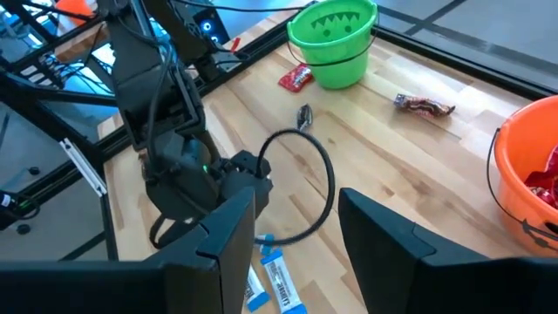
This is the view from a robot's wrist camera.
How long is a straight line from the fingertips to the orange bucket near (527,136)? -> 34.6 cm.
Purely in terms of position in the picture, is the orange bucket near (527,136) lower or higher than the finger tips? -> Higher.
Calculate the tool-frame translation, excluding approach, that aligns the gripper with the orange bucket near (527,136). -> Right 27.2 cm, then down 3.7 cm.
